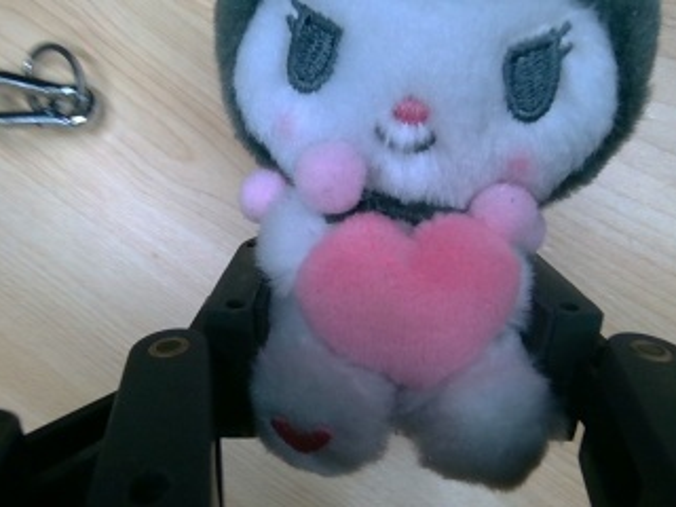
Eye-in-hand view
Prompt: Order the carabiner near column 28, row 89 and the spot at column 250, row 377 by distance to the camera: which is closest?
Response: Closer: the spot at column 250, row 377

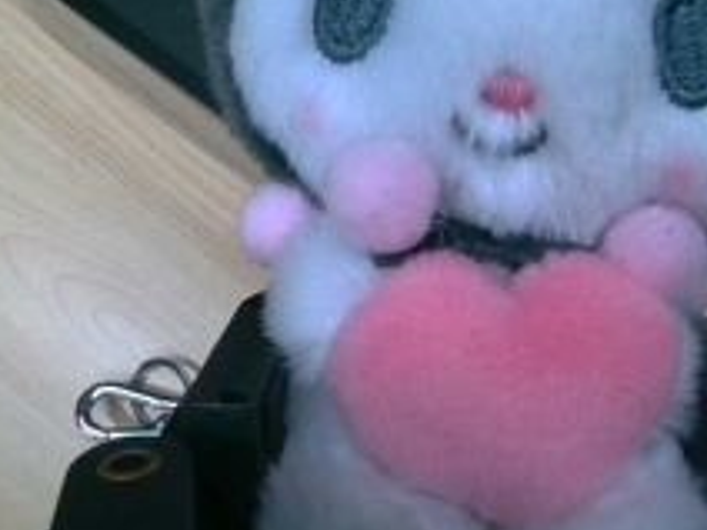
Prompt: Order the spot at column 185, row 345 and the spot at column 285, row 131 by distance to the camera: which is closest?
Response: Closer: the spot at column 285, row 131

